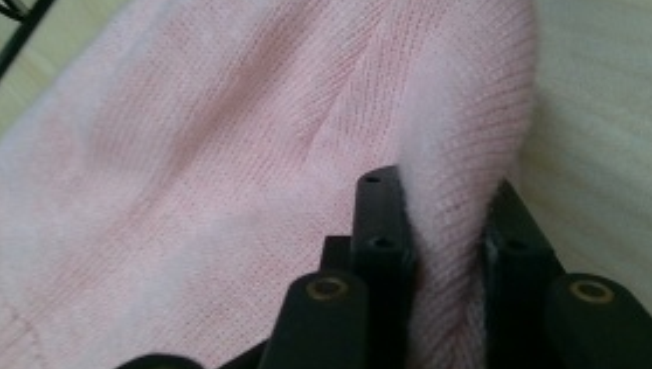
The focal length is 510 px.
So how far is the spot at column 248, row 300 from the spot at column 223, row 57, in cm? Approximately 6.7 cm.
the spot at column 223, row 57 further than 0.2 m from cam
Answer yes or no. No.
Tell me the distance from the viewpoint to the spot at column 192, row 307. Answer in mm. The depth is 140 mm.
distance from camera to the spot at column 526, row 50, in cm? The spot at column 526, row 50 sits about 8.6 cm away.
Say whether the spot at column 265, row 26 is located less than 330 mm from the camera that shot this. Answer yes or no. Yes.
